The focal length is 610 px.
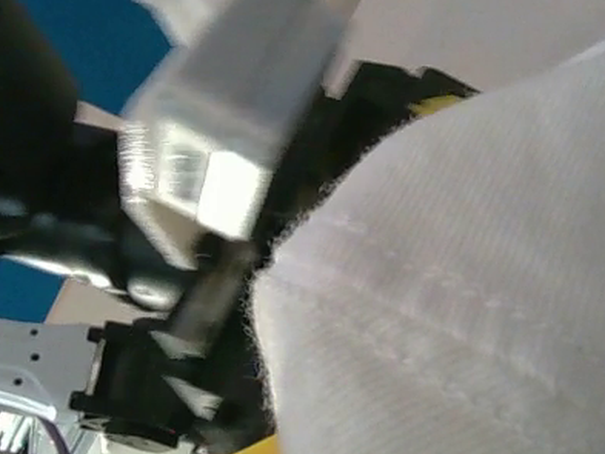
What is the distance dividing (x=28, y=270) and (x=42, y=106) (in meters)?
0.598

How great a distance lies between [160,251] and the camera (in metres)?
0.188

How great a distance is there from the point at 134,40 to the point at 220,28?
1.888 ft

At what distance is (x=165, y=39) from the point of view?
0.659 meters

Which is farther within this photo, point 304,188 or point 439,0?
point 439,0

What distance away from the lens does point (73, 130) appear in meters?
0.192

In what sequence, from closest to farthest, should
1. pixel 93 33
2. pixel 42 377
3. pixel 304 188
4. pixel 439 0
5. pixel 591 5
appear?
pixel 304 188
pixel 591 5
pixel 42 377
pixel 439 0
pixel 93 33

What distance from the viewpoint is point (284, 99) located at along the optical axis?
0.120 m

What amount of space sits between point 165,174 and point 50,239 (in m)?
0.078

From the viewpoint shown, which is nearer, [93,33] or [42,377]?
[42,377]

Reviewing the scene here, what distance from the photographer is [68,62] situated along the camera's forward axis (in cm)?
63.9

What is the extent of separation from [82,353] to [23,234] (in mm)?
243

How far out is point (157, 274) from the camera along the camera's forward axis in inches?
7.50

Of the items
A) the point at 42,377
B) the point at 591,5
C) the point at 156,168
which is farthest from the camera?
the point at 42,377

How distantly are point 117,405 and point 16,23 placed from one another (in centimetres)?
31.3

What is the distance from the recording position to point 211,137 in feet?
0.409

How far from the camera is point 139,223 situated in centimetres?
19.2

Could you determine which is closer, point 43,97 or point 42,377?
point 43,97

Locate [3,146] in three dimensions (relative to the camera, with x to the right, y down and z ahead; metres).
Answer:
(-0.081, -0.022, 0.170)

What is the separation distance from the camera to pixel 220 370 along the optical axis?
0.172 m

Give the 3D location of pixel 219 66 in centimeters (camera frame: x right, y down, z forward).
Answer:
(-1.6, -3.1, 11.8)

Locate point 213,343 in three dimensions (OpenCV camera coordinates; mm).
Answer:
(-25, 33, 169)

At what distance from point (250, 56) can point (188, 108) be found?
1.6cm
